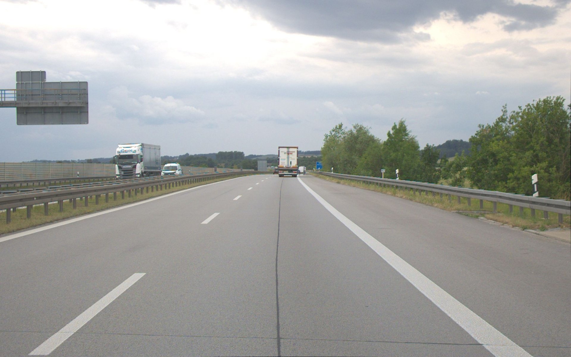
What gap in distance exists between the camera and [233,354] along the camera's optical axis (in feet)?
26.4

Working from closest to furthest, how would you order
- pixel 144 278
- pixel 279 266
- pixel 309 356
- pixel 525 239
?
1. pixel 309 356
2. pixel 144 278
3. pixel 279 266
4. pixel 525 239

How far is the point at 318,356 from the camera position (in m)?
8.00

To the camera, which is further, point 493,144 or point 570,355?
point 493,144

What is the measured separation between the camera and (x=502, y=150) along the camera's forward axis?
4302 centimetres

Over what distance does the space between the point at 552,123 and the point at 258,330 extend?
112 feet

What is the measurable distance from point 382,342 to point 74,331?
2.71m

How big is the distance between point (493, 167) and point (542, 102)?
11.2ft

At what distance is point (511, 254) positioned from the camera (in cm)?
1742

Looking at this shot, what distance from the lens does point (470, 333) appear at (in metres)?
9.11

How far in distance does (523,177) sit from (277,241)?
2478cm

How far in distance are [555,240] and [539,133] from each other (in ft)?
74.8

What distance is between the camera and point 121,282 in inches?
500

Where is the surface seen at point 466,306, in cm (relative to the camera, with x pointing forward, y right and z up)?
(1101, 198, -141)

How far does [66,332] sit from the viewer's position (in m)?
9.02

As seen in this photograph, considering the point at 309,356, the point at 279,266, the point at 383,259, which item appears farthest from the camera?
the point at 383,259

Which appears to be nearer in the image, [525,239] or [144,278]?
[144,278]

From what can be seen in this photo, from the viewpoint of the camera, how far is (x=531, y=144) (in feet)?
140

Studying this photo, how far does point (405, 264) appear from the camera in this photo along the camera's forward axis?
15613 millimetres

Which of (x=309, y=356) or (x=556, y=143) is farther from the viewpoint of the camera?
(x=556, y=143)

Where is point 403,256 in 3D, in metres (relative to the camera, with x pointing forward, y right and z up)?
(16.79, 1.98, -1.34)

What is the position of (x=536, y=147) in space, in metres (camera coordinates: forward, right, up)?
(42.62, 10.56, 1.15)

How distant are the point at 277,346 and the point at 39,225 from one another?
1636 cm
